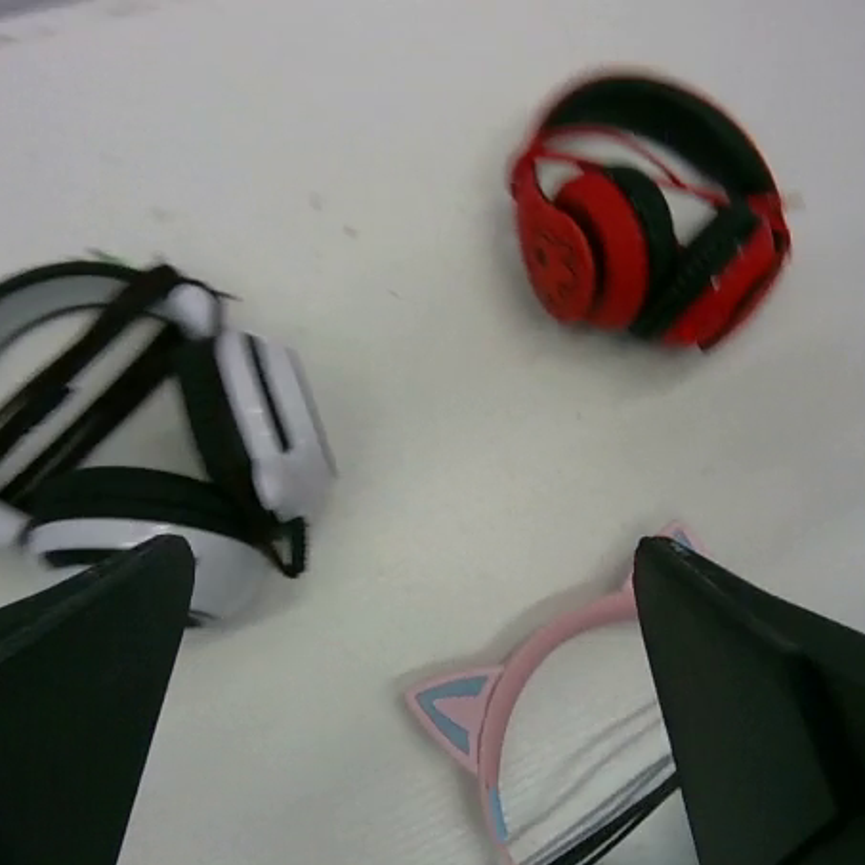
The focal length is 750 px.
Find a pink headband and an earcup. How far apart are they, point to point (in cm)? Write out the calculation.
Pink headband: at (463, 707), depth ≈ 36.8 cm
Earcup: at (713, 249), depth ≈ 37.4 cm
Difference across the image ≈ 26.1 cm
Depth difference = 37.4 − 36.8 = 0.6 cm
Distance = √(difference across the image² + depth difference²) = √(26.1² + 0.6²) = 26.1 cm
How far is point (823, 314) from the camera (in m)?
0.472
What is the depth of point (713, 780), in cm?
11.0
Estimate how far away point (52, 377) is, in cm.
32.5
